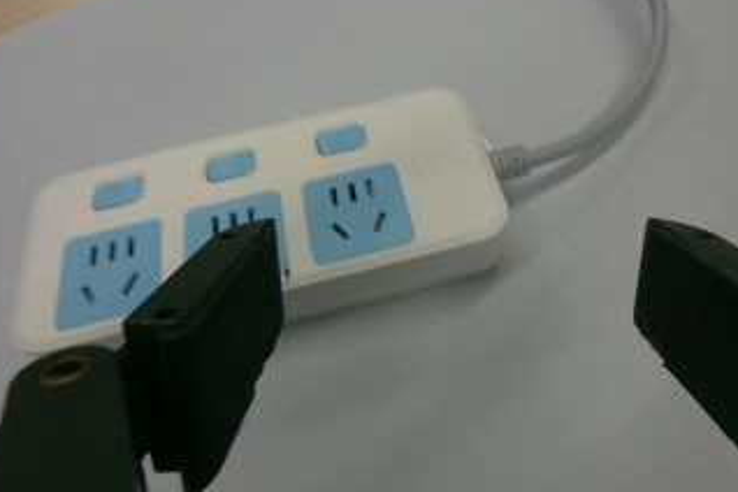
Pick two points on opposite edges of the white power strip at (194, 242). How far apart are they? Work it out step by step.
Real span ≈ 16.6 cm
Opposite edges: (18, 285), (492, 172)
Span in pixels = √((492 - 18)² + (285 - 172)²) = 487 px
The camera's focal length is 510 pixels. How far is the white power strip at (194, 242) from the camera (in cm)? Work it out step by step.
Distance = focal length · real span / span in pixels = 510 · 16.6 / 487 = 17.4 cm
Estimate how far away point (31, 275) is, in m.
0.169
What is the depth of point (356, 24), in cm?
27.0
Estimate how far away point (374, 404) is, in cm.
17.3
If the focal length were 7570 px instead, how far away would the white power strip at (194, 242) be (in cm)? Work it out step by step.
Distance = focal length · real span / span in pixels = 7570 · 16.6 / 487 = 258.0 cm
